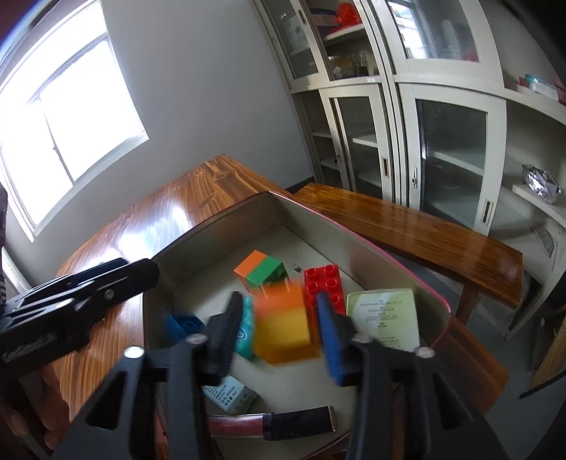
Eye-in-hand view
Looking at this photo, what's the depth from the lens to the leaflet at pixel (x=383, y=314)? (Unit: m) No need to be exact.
0.11 m
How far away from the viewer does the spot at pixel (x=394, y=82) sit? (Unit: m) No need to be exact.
0.57 m
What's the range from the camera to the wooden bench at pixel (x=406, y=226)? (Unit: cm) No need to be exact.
65 cm
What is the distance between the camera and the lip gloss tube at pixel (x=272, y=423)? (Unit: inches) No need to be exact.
4 in
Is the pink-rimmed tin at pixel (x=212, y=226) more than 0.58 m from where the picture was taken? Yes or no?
no
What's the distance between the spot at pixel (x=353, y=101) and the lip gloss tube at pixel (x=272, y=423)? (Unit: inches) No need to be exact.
50 in
